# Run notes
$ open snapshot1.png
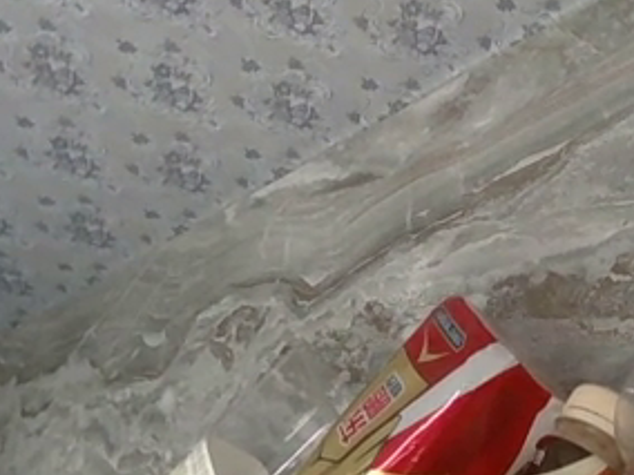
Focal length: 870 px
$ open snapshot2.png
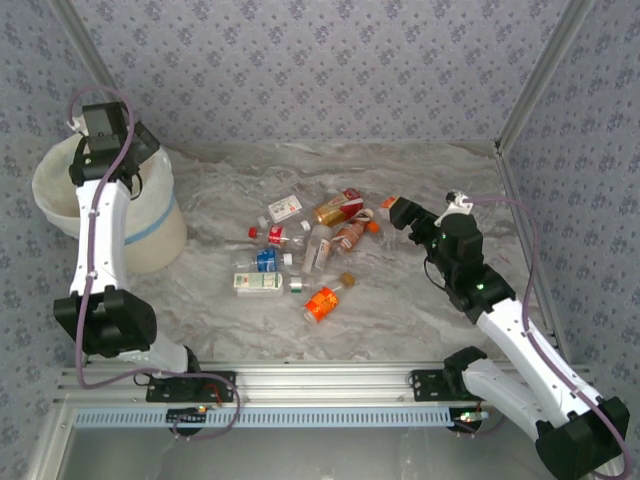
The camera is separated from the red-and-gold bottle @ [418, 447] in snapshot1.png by 36 centimeters.
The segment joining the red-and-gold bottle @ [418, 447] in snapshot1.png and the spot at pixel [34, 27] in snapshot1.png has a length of 42 centimeters.
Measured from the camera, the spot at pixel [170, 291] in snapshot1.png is 69 centimeters away.
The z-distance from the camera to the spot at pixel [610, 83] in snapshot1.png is 49 centimeters.
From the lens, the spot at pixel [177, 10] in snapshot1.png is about 60 centimeters away.
